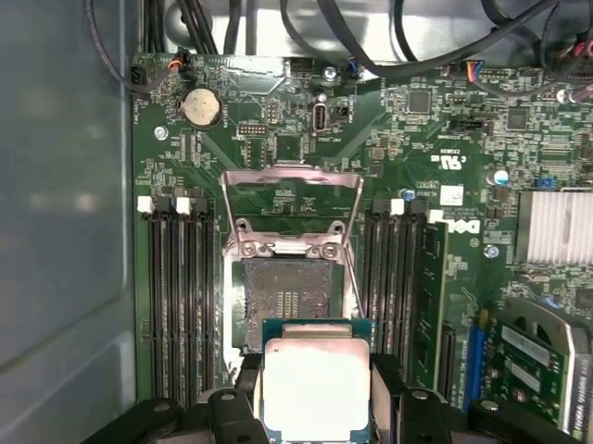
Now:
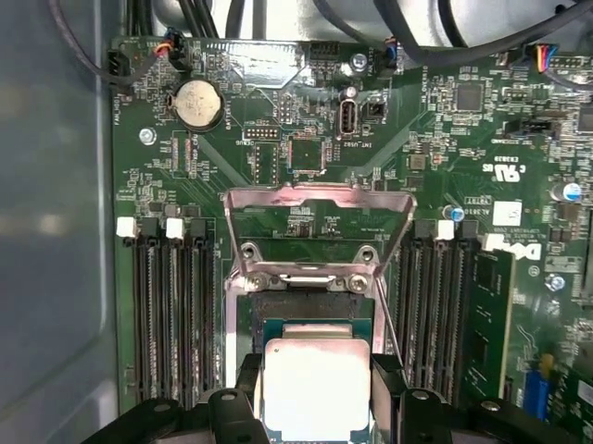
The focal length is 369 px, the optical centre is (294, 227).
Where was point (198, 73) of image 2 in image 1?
[202, 82]
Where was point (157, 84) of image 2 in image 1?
[168, 91]
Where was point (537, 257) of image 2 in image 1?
[477, 231]
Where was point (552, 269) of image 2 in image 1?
[489, 241]
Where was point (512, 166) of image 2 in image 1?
[455, 157]
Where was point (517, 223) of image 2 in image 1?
[460, 203]
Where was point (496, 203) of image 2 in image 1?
[442, 186]
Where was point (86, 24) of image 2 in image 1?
[115, 45]
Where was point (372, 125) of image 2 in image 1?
[341, 124]
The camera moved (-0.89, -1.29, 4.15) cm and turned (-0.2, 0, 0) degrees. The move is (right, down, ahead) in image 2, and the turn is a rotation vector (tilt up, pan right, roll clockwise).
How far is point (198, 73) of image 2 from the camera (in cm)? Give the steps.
In image 1: (202, 82)
Lens distortion: small
With the camera's turn undone = (202, 82) rotated by (0.2, 0, 0) degrees = (202, 81)
Disparity in y = 81 − 73 = 8 px, too small to triangulate
Depth by eye ≈ 16.5 cm
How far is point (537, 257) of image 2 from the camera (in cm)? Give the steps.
In image 1: (477, 231)
Lens distortion: small
With the camera's turn undone = (477, 231) rotated by (0.2, 0, 0) degrees = (477, 230)
Disparity in x = 477 − 537 = -60 px
Pixels from centre = 477 − 294 = 183 px
Depth = (focal length × move right − pixels from centre × move ahead) ÷ disparity = (369 × (-0.89) − 183 × 4.15) ÷ (-60) = (-328.41 − 759.45) ÷ (-60) = -1087.86 ÷ (-60) = 18.1 cm
